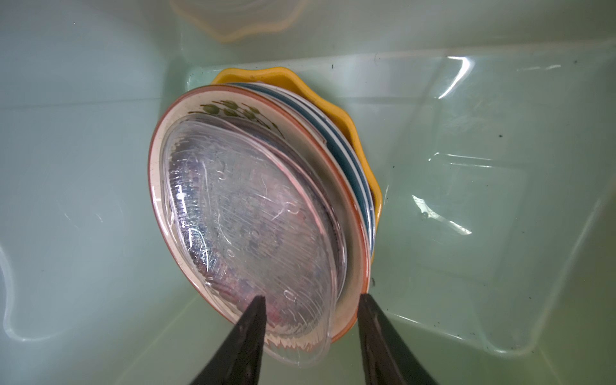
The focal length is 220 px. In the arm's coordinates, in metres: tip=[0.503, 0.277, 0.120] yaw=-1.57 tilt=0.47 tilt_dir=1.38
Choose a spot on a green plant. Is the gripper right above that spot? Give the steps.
Green plant: pixel (233, 108)
Spot straight below the gripper: (336, 257)
Offset right in the image ≈ -0.067 m
Offset up in the image ≈ 0.073 m
Image right, in the arm's axes = (cos(yaw), sin(yaw)) = (cos(-1.57), sin(-1.57)) = (0.001, -1.000)
Image up, in the arm's axes = (-sin(yaw), cos(yaw)) = (1.000, 0.001)
Move = offset right * image right + offset up * image up = -0.067 * (0.001, -1.000) + 0.073 * (1.000, 0.001) = (0.073, 0.067) m
New position = tip + move = (0.503, 0.277) + (0.073, 0.067) = (0.576, 0.344) m
Distance to move = sqrt(0.073^2 + 0.067^2) = 0.099 m
Lined up (within 0.02 m)? 0.099 >= 0.02, so no
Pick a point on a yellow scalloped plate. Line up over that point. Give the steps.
Yellow scalloped plate: pixel (284, 78)
Spot straight below the gripper: (336, 257)
Offset right in the image ≈ -0.053 m
Offset up in the image ≈ 0.089 m
Image right, in the arm's axes = (cos(yaw), sin(yaw)) = (cos(-1.57), sin(-1.57)) = (0.001, -1.000)
Image up, in the arm's axes = (-sin(yaw), cos(yaw)) = (1.000, 0.001)
Move = offset right * image right + offset up * image up = -0.053 * (0.001, -1.000) + 0.089 * (1.000, 0.001) = (0.089, 0.053) m
New position = tip + move = (0.503, 0.277) + (0.089, 0.053) = (0.592, 0.330) m
Distance to move = sqrt(0.089^2 + 0.053^2) = 0.104 m
Lined up to begin with (within 0.02 m)? 0.104 >= 0.02, so no
